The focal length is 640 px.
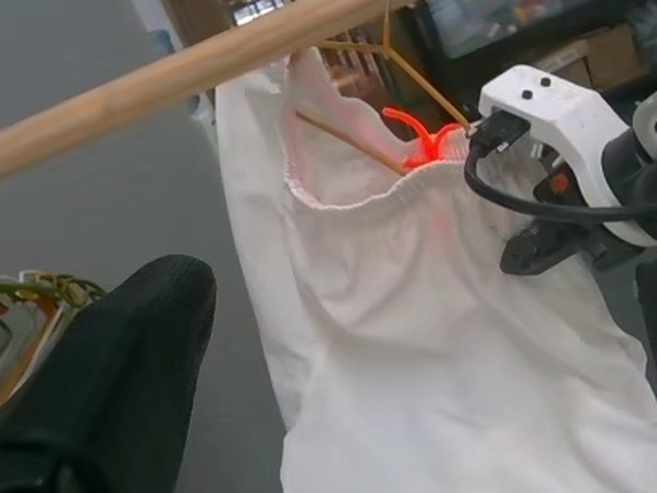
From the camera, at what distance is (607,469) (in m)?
0.362

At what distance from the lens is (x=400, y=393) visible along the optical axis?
1.331ft

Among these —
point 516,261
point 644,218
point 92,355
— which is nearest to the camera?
point 92,355

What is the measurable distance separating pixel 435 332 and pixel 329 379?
7.3 cm

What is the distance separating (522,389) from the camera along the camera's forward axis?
1.281 feet

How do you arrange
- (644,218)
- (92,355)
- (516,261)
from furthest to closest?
(516,261), (644,218), (92,355)

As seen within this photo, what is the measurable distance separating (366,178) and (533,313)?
13.1cm

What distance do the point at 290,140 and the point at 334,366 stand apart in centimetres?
14.3

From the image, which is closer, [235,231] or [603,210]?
[603,210]

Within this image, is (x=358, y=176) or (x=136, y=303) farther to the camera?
(x=358, y=176)

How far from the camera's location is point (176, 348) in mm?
88

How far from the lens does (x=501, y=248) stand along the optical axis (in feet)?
1.181

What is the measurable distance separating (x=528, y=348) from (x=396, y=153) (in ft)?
0.476

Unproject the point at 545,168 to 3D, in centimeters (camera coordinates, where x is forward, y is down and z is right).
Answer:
(31.5, -3.9, 10.9)

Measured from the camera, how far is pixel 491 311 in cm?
38.2

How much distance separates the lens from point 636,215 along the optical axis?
0.858ft

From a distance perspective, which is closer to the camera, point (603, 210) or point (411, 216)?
point (603, 210)

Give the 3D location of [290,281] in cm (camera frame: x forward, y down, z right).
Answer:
(39.2, 2.1, -2.2)

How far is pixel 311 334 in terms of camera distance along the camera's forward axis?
40.0cm

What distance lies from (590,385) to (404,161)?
0.177m

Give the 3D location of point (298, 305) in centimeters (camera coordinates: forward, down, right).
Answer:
(39.6, 3.6, -1.8)

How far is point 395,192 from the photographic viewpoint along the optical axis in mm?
360

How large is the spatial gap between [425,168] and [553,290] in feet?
0.351
